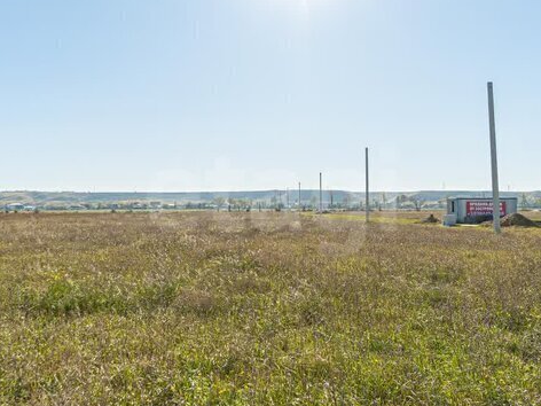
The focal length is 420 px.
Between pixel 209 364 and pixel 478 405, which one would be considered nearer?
pixel 478 405

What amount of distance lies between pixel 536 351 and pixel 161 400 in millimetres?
4992

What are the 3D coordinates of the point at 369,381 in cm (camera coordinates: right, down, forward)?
(113, 205, 457)

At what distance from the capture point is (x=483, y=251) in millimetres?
15762

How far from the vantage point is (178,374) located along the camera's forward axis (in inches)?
185

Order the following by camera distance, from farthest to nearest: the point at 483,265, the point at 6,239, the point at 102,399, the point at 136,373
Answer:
the point at 6,239 → the point at 483,265 → the point at 136,373 → the point at 102,399

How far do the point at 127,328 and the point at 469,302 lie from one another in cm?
637

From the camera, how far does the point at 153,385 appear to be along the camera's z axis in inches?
174

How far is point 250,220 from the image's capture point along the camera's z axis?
1577 inches

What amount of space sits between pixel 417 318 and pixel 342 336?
176 centimetres

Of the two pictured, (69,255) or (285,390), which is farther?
(69,255)

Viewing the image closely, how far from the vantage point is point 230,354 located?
5.35m

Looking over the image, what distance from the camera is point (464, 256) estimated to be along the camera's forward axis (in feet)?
47.6

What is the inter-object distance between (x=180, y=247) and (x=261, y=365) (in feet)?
41.0

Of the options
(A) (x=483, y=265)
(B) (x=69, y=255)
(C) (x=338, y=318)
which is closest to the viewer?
(C) (x=338, y=318)

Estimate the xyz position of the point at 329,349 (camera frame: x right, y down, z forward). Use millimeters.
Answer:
(817, 2050, 5599)

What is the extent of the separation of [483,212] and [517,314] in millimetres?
45011

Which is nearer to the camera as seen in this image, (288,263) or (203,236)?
(288,263)

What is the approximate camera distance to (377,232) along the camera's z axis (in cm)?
2633

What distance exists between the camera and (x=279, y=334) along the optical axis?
20.6ft

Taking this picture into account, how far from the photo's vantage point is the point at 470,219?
157 feet

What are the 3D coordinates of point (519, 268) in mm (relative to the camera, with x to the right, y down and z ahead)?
(6893, 1900, 11416)

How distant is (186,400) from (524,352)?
15.2 feet
